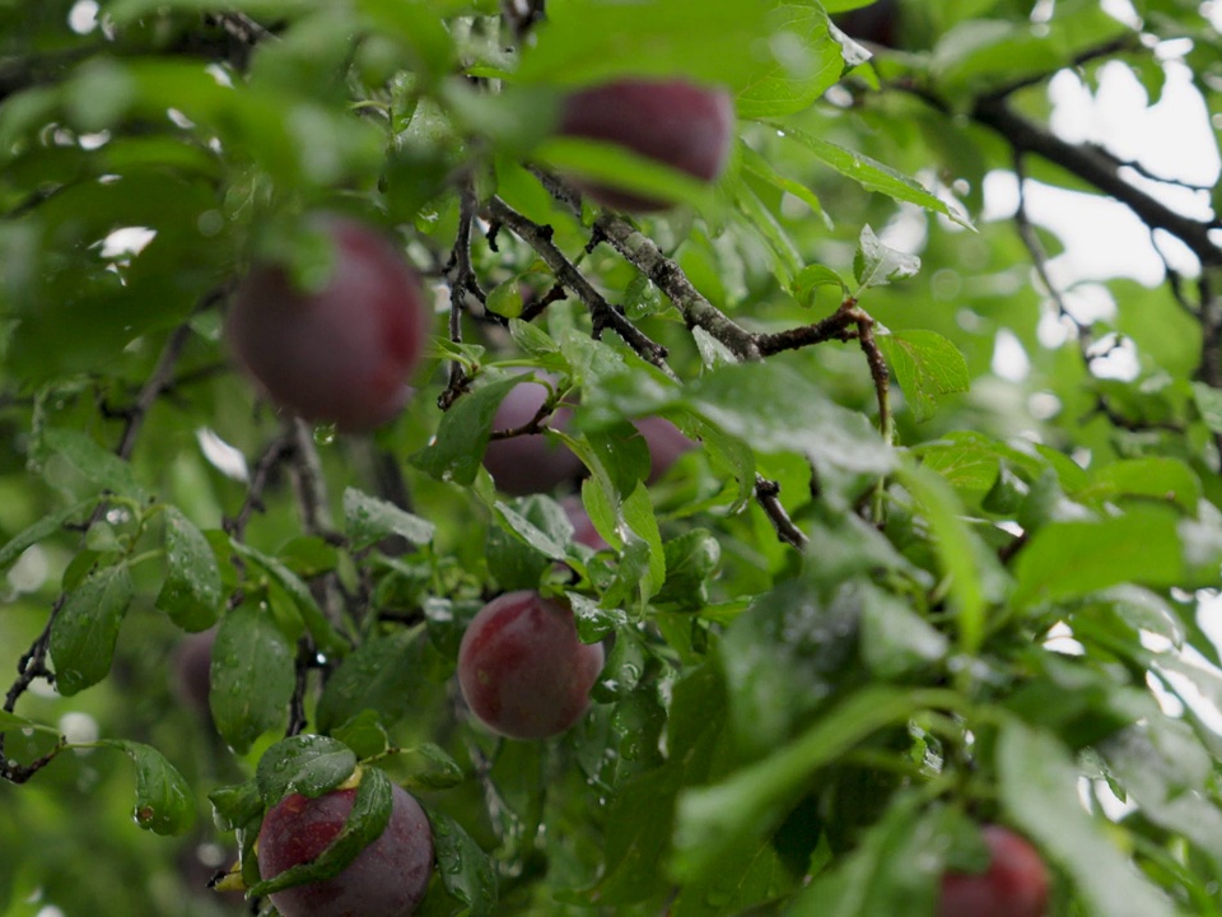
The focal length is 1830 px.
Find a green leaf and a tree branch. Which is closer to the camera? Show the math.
Green leaf: pixel (777, 785), depth ≈ 35.8 cm
Tree branch: pixel (578, 283), depth ≈ 50.2 cm
Depths: 35.8 < 50.2
Answer: green leaf
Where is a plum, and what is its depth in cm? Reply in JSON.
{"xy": [335, 330], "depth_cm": 37.1}
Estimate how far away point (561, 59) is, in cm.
36.5
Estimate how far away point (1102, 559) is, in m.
0.396
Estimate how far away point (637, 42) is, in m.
0.363
